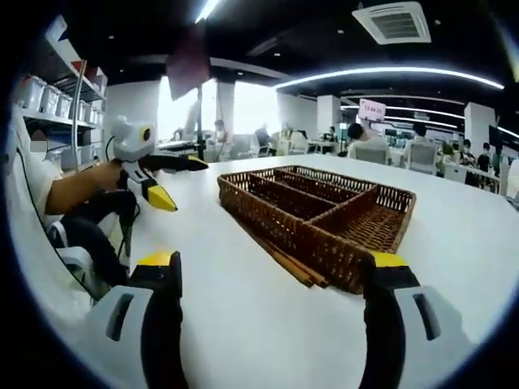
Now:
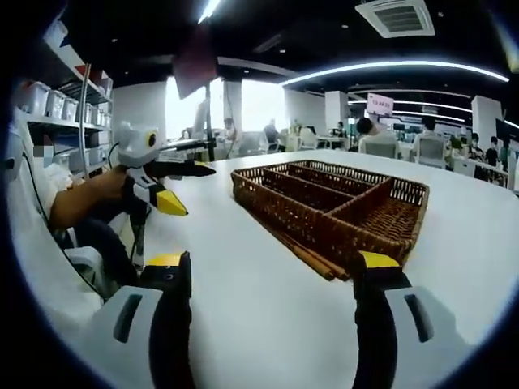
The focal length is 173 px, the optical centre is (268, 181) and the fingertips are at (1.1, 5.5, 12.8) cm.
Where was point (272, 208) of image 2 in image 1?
[256, 214]
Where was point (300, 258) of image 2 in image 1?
[280, 264]
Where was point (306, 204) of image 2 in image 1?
[287, 212]
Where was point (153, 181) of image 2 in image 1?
[146, 176]
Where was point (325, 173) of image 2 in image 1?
[311, 179]
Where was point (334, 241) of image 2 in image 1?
[315, 249]
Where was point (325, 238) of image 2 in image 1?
[305, 245]
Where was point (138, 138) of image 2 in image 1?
[133, 133]
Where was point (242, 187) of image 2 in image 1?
[228, 192]
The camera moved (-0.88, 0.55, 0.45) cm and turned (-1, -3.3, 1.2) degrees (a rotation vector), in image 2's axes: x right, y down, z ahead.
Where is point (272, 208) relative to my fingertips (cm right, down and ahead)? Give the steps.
Same point in image 1: (256, 214)
Lens distortion: small
With the camera's turn undone = (256, 214) rotated by (1, 3.3, -1.2) degrees = (267, 211)
Disparity in x = 267 - 272 = -5 px, too small to triangulate
Depth ≈ 24.5 cm
Right of the camera = (x - centre x) · depth / focal length = (272 - 268) · 24.5 / 173 = 0.6 cm
Down from the camera = (y - centre y) · depth / focal length = (208 - 181) · 24.5 / 173 = 3.8 cm
Offset = (right, down, depth) - fingertips = (0.6, 3.8, 24.5) - (1.1, 5.5, 12.8) = (-0.5, -1.7, 11.7) cm
Between the fingers? no
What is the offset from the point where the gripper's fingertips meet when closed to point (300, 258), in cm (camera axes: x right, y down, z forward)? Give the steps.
Same point in image 1: (280, 264)
Lens distortion: small
With the camera's turn undone = (280, 264) rotated by (1, 3.3, -1.2) degrees = (292, 260)
Disparity in x = 292 - 300 = -8 px, too small to triangulate
Depth ≈ 17.9 cm
Right of the camera ≈ 3.6 cm
Down from the camera ≈ 8.8 cm
Offset = (right, down, depth) - fingertips = (3.6, 8.8, 17.9) - (1.1, 5.5, 12.8) = (2.5, 3.3, 5.1) cm
Between the fingers? no
